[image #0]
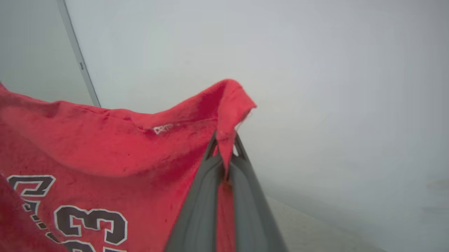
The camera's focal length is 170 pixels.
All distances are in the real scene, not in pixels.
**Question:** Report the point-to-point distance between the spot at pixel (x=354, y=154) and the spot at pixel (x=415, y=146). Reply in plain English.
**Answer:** 11.9 centimeters

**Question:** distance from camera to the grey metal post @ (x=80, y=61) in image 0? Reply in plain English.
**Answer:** Looks like 90.8 centimeters.

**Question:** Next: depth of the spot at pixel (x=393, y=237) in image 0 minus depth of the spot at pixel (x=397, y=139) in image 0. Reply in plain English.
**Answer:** by 9.2 centimeters

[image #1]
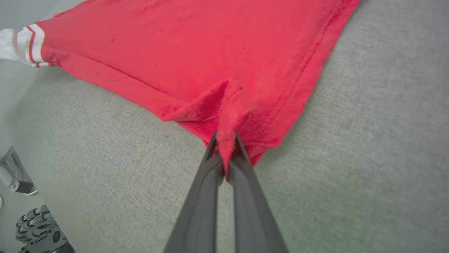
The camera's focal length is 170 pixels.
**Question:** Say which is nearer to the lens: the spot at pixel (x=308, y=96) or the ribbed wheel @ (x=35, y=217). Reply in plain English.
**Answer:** The spot at pixel (x=308, y=96), it seems.

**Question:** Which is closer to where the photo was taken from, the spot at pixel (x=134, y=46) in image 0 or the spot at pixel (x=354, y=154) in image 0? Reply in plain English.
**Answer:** The spot at pixel (x=354, y=154) in image 0, I think.

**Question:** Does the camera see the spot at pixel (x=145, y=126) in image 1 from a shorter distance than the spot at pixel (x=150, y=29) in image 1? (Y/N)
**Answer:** Y

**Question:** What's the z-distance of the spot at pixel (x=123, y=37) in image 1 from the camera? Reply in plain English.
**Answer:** That's 22.1 centimeters.

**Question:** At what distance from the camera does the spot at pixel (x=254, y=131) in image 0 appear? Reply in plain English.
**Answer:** 55.5 centimeters.

